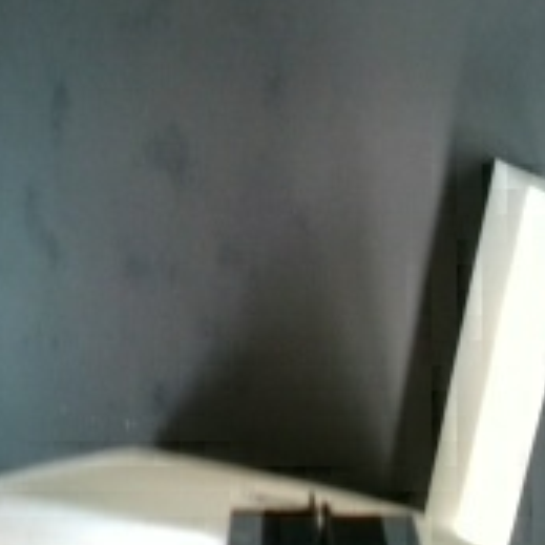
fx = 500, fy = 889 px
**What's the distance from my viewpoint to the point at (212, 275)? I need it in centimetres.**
20 centimetres

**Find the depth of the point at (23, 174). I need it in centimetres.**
20 centimetres

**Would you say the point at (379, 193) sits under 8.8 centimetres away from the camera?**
no

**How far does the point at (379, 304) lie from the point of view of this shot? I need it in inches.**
8 inches

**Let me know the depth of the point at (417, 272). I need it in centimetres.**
20 centimetres

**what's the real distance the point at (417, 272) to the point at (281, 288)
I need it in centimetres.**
6 centimetres

